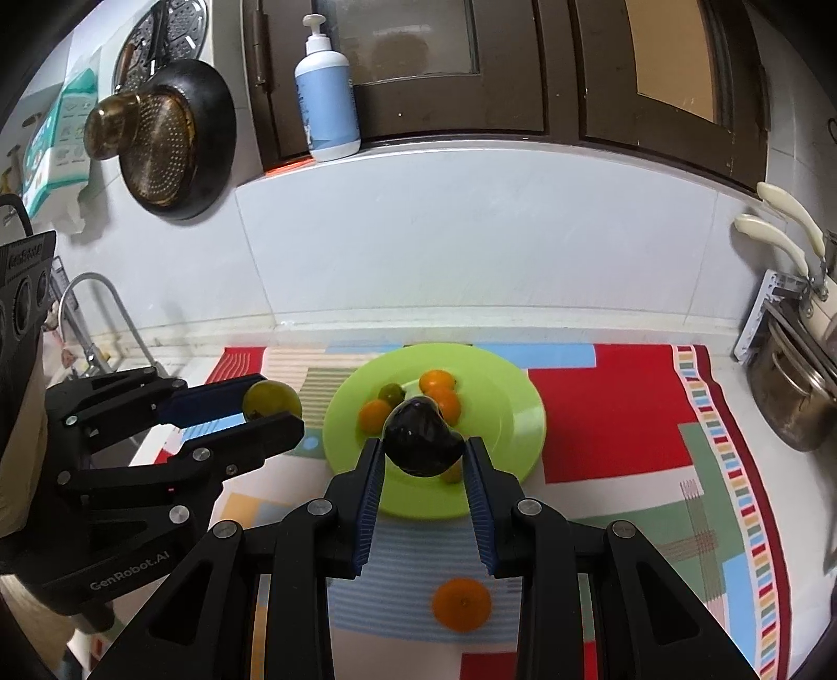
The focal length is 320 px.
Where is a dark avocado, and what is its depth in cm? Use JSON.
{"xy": [424, 445], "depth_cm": 11.3}
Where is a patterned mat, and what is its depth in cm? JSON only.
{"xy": [618, 419], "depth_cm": 29.6}
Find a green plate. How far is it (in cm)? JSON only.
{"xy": [492, 377], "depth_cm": 34.7}
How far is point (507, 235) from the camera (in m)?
0.316
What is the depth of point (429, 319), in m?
0.390
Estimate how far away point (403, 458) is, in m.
0.115
